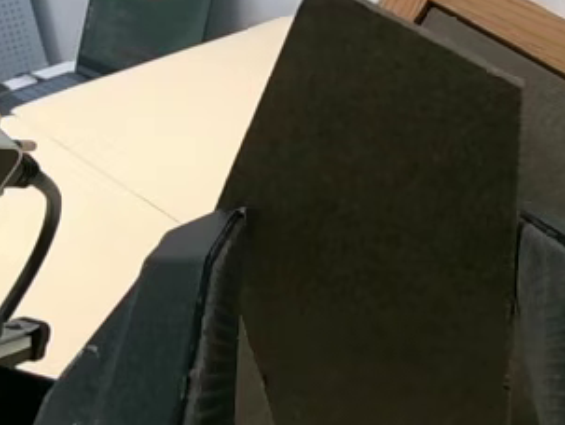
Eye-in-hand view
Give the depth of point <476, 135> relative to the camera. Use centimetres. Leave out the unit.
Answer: 9.1
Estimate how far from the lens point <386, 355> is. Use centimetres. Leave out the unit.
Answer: 10.4
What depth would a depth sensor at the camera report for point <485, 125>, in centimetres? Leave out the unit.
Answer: 9.0
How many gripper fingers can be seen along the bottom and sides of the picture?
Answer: Two gripper fingers can be seen.
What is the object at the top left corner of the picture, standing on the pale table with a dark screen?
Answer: It looks like an open laptop.
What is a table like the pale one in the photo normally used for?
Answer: It is normally used for working at or putting things on.
